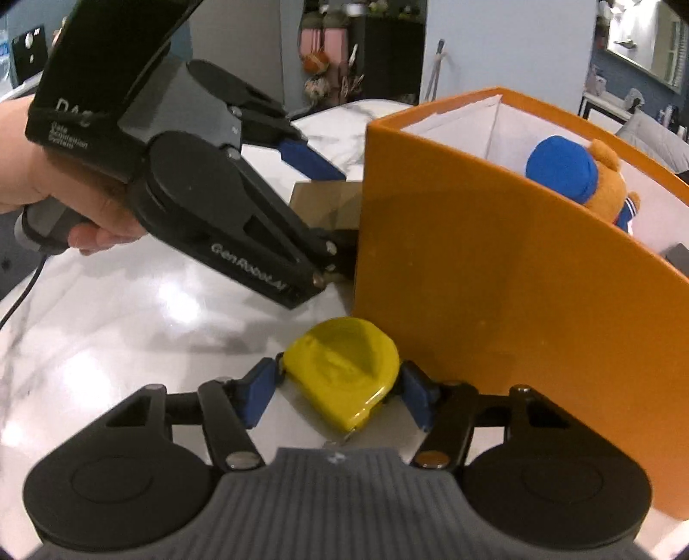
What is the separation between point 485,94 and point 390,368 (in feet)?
0.70

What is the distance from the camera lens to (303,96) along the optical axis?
2.40m

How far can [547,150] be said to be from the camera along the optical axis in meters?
0.15

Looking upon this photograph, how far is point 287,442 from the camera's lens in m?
0.14

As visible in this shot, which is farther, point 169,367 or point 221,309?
point 221,309

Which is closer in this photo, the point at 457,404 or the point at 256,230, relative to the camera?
the point at 457,404

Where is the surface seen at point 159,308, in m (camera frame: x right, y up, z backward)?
(-0.123, -0.012, -0.198)

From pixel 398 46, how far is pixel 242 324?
343.0cm

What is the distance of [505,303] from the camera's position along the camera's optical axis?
0.11 m

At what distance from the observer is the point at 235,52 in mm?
1729

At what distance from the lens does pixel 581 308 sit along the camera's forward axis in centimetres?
8.5

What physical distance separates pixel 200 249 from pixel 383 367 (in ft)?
0.28

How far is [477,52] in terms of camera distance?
4.132 ft

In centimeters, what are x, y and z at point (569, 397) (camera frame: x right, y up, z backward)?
(9.9, -4.6, -10.7)

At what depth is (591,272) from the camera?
76 mm

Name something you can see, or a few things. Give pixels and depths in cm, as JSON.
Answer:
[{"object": "orange box", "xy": [495, 275], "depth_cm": 10.4}, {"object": "yellow tape measure", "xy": [344, 366], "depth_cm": 13.4}]

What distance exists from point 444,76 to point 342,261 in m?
1.87

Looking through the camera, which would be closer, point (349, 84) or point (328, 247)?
point (328, 247)
